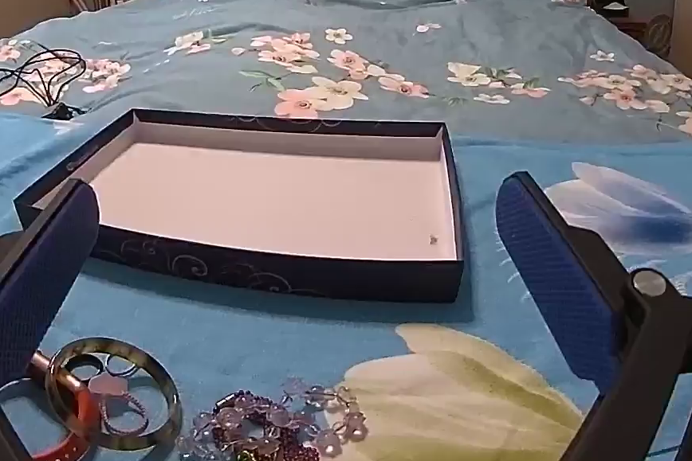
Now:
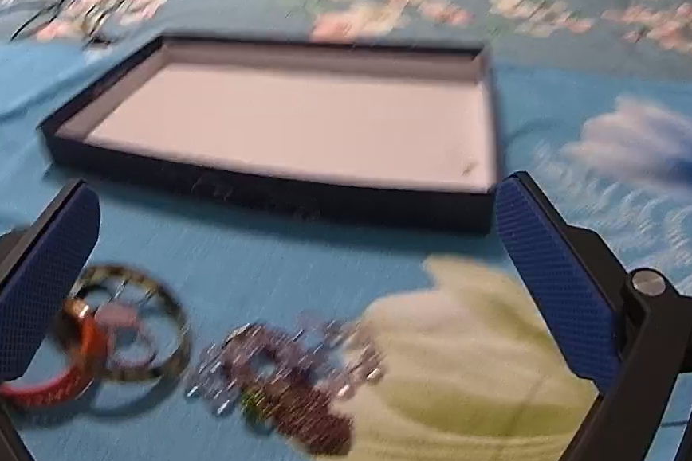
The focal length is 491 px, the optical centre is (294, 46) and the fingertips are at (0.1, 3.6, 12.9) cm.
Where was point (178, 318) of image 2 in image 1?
[167, 389]
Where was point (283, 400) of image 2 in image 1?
[275, 459]
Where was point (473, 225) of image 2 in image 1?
[442, 295]
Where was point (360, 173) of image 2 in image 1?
[333, 247]
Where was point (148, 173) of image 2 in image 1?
[128, 250]
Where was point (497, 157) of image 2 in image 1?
[461, 228]
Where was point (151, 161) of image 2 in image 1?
[130, 235]
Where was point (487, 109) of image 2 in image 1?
[449, 183]
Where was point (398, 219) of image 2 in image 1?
[370, 291]
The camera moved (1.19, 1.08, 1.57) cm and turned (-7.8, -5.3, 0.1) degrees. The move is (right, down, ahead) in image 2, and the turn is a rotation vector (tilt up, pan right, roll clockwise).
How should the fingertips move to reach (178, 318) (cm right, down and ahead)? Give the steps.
In image 1: (167, 389)
Lens distortion: too large to triangulate
Depth by eye ≈ 19.8 cm
Right of the camera ≈ -5.4 cm
Down from the camera ≈ 12.6 cm
Offset = (right, down, depth) − fingertips = (-5.4, 12.6, 19.8) − (0.1, 3.6, 12.9) = (-5.5, 9.0, 6.9) cm
Between the fingers? no
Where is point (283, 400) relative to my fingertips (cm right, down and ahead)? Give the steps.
In image 1: (275, 459)
Lens distortion: too large to triangulate
Depth by eye ≈ 15.7 cm
Right of the camera ≈ -0.4 cm
Down from the camera ≈ 14.0 cm
Offset = (right, down, depth) − fingertips = (-0.4, 14.0, 15.7) − (0.1, 3.6, 12.9) = (-0.5, 10.4, 2.8) cm
Between the fingers? no
